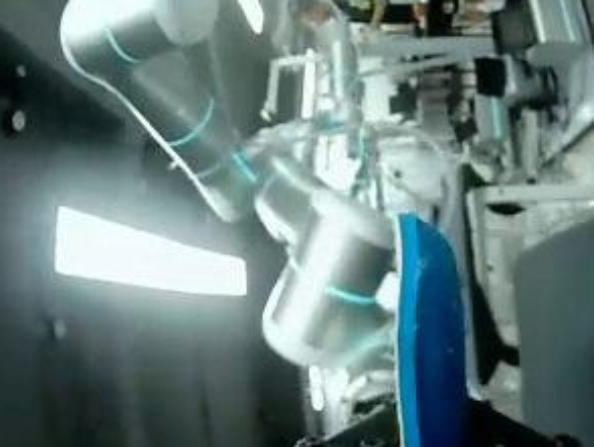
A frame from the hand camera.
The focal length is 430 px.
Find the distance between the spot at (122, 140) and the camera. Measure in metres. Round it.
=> The camera sees the spot at (122, 140) at a depth of 3.05 m.
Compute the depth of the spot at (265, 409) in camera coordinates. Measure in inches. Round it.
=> Along the camera's viewing axis, the spot at (265, 409) is 202 in out.
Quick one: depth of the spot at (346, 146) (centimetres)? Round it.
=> Along the camera's viewing axis, the spot at (346, 146) is 204 cm out.
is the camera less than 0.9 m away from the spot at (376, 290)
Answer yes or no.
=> Yes
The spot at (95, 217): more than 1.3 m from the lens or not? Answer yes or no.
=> Yes
